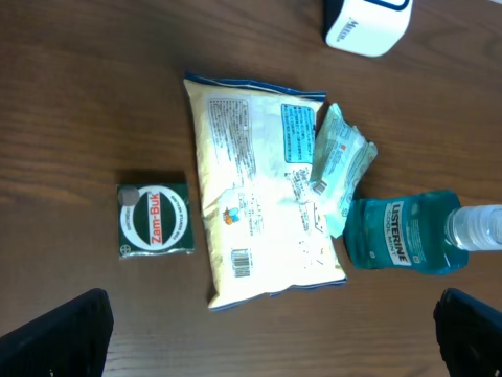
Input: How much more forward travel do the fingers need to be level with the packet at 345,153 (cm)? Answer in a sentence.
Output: The axial distance from the jaws to the packet at 345,153 is 26.9 centimeters.
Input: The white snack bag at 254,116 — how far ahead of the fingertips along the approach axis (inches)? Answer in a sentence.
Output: To be level with the white snack bag at 254,116, the gripper must still advance 8.7 inches.
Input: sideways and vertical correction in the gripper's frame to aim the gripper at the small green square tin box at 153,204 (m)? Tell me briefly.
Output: You'd move 0.101 meters left and 0.069 meters down.
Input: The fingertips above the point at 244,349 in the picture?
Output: Yes.
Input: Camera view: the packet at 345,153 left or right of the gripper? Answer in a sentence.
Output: To bring the tool in line with the packet at 345,153, nudge it right.
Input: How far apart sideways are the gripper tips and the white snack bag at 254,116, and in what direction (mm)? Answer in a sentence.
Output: Compared with the fingertips, the white snack bag at 254,116 sits off to the side by 14 millimeters left.
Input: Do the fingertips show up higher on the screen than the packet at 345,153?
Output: No.
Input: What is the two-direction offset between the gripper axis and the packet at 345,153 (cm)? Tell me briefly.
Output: You'd move 7.9 centimeters right and 5.2 centimeters down.
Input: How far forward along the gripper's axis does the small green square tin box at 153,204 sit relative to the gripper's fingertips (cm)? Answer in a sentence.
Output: The fingertips would come level with the small green square tin box at 153,204 after a forward move of 18.5 centimeters.
